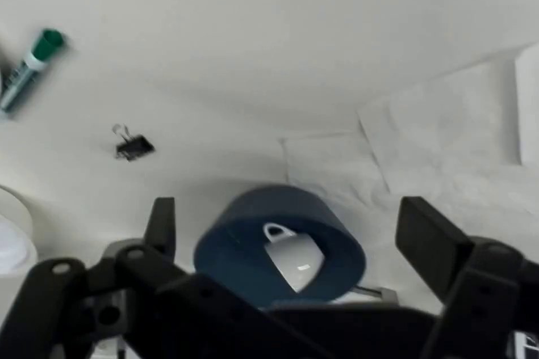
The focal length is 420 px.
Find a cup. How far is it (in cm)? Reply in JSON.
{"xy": [292, 249], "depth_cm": 45.4}
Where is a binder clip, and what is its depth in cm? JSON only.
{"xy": [136, 148], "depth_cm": 42.0}
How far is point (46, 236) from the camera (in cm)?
55.4
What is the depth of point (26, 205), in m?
0.51
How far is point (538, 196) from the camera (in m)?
0.41
